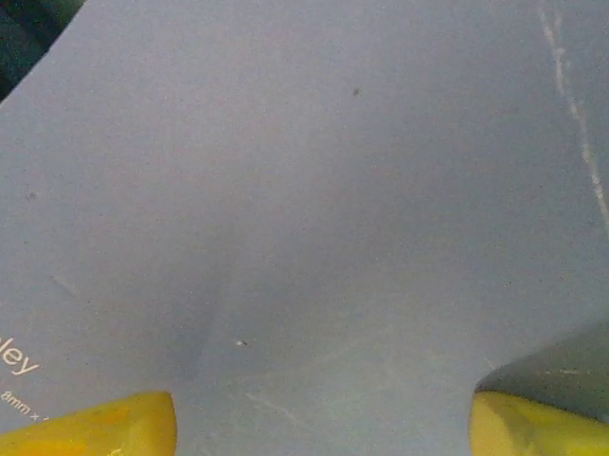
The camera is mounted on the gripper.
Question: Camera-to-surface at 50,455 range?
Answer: 0.073 m

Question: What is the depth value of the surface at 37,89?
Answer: 0.092 m

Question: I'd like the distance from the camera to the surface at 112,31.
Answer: 0.087 m

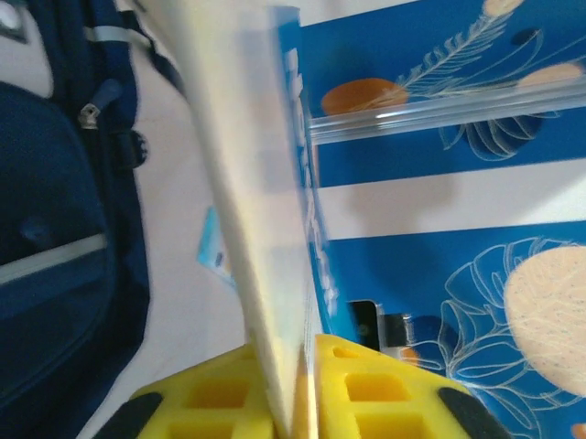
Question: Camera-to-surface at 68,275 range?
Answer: 0.212 m

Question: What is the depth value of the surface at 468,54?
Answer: 0.564 m

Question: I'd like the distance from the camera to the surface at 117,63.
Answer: 0.289 m

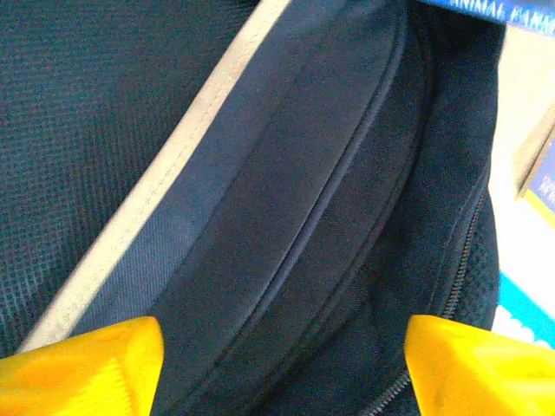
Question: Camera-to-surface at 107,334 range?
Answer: 0.081 m

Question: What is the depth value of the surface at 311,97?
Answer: 0.135 m

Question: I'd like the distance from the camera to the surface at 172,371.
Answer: 0.118 m

